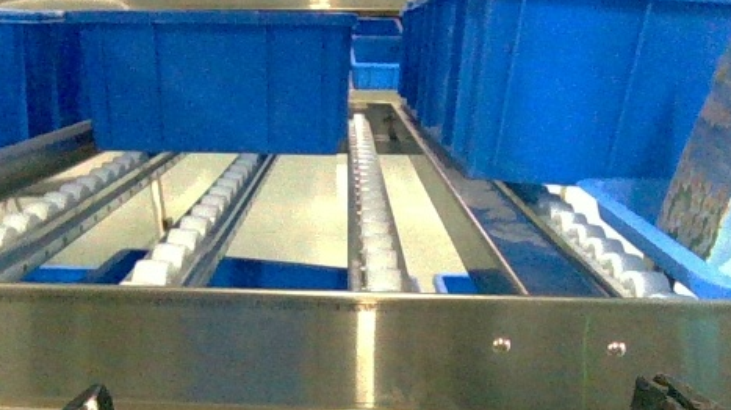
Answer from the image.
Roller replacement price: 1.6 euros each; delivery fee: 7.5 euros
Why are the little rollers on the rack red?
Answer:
The rollers aren't red; they are white.
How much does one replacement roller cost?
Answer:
1.6 euros
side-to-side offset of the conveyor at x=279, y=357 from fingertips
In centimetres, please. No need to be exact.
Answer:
3 cm left.
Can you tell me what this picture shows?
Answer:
It shows blue plastic bins on a metal rack with rows of white rollers, seen from behind a shiny metal bar at the front.
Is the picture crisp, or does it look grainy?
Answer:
It looks grainy and a bit soft.
